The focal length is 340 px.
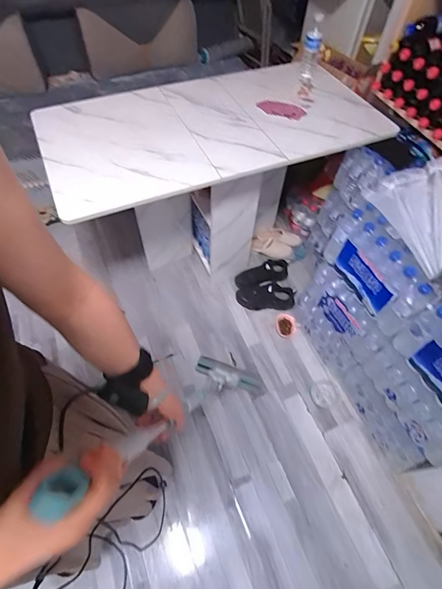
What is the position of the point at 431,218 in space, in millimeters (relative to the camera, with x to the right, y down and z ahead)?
(610, -221, 977)

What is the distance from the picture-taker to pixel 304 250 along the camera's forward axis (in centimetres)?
170.6

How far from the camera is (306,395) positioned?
1.35 metres

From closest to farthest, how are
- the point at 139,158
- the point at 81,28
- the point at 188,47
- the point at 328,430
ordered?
the point at 139,158 < the point at 328,430 < the point at 81,28 < the point at 188,47

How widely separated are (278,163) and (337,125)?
323 mm

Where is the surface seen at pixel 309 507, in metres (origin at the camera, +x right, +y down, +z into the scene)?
(0.299, 0.720, 1.139)

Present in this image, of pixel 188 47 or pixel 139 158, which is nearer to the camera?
pixel 139 158

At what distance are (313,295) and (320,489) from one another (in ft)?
2.30

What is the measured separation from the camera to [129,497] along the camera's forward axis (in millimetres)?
904

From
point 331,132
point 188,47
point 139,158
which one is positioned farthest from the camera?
point 188,47

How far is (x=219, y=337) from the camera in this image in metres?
1.49

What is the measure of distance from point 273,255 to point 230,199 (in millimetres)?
504

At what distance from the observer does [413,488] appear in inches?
45.07

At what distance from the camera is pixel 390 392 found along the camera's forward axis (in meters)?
1.10

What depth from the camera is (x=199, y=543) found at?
1.08 metres

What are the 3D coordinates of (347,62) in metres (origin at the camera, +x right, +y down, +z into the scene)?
(0.540, -0.992, 1.442)

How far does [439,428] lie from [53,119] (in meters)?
1.51

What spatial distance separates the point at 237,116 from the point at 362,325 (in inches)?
32.99

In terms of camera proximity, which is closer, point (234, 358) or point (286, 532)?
point (286, 532)

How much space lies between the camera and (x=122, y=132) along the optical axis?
1129 mm

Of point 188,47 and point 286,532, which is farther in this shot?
point 188,47

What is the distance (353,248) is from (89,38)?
1.62 metres

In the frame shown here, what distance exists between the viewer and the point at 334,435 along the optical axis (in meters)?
1.29
